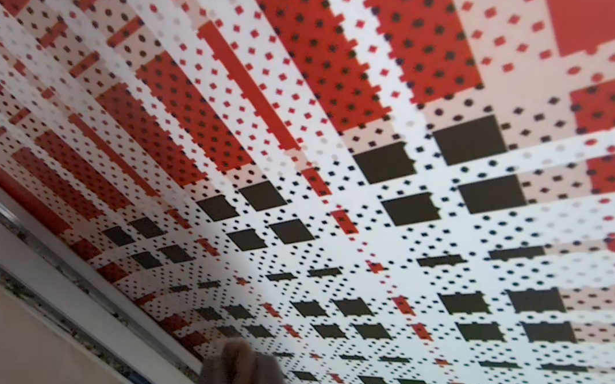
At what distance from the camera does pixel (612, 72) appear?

It's about 13.9 cm away.

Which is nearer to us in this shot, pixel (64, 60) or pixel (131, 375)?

pixel (64, 60)

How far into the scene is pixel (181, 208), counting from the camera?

23.6 cm from the camera.

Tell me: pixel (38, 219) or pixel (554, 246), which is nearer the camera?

Closer: pixel (554, 246)

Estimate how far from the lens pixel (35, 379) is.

Approximately 23.0 cm.

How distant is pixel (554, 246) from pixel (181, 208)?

19.1 cm

